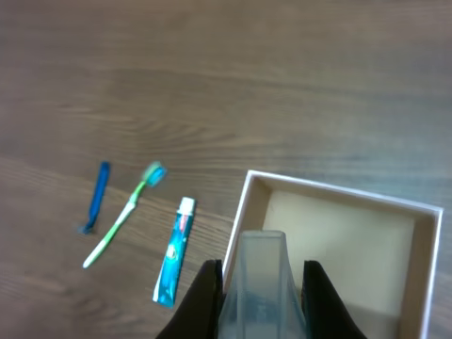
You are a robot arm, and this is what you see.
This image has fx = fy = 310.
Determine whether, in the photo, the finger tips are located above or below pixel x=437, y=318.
Above.

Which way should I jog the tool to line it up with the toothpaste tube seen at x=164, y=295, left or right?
Left.

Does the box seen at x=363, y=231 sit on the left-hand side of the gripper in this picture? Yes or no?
No.

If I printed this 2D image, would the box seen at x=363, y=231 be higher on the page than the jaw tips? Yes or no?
Yes.

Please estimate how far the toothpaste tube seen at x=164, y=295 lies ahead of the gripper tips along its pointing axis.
Approximately 23.1cm.

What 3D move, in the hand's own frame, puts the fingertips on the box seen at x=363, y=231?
12.2cm right, 15.5cm down, 23.9cm forward.

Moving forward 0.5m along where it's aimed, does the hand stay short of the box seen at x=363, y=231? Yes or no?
No.

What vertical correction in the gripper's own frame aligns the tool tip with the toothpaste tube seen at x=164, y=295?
25.7cm down.

